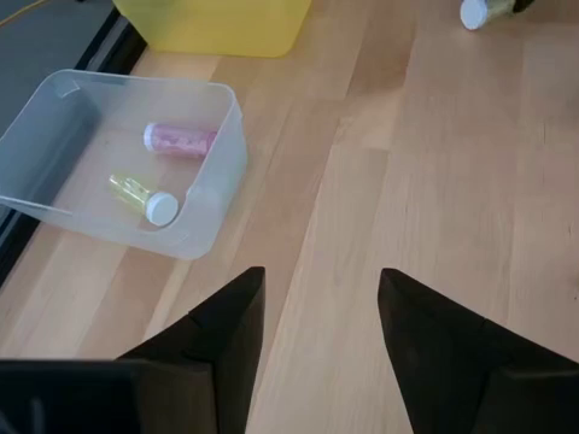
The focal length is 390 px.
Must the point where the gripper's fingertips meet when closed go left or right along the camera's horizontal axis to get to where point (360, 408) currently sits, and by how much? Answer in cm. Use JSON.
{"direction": "right", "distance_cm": 3.3}

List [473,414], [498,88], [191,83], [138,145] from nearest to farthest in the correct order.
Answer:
[473,414] < [191,83] < [498,88] < [138,145]

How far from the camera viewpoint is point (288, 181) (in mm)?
323

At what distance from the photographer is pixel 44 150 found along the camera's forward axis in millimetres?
341

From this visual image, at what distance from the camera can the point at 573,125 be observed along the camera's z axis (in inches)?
11.79

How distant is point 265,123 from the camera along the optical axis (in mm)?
357

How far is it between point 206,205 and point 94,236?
0.119 metres

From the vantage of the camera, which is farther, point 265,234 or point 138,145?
point 138,145

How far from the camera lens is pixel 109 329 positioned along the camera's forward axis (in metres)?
0.289

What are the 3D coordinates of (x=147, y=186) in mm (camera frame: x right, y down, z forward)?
(-125, -27, 343)

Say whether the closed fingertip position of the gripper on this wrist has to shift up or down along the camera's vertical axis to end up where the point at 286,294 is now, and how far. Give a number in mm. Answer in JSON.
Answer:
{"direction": "down", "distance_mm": 35}

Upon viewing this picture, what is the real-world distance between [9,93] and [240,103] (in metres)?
2.403

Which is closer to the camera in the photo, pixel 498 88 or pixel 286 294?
pixel 286 294

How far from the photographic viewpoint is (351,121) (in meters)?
0.341

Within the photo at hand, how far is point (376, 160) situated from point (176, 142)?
0.171 metres

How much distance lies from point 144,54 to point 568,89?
415 mm

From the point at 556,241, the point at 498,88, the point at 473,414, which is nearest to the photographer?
the point at 473,414

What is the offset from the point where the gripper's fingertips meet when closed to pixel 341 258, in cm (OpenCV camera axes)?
(2.8, 1.0, 17.4)

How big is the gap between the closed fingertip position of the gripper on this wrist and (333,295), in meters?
0.167

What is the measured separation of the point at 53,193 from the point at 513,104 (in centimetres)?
40.7

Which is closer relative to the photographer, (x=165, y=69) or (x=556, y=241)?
(x=556, y=241)

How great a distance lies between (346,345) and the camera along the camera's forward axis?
0.835 ft

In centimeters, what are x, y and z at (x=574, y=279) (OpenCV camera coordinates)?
(18.3, 4.0, 24.8)

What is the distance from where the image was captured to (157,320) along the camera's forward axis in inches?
11.26

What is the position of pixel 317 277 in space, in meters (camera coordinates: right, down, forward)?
(0.020, 0.044, 0.279)

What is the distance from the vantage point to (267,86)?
38.0 centimetres

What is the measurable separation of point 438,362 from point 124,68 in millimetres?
440
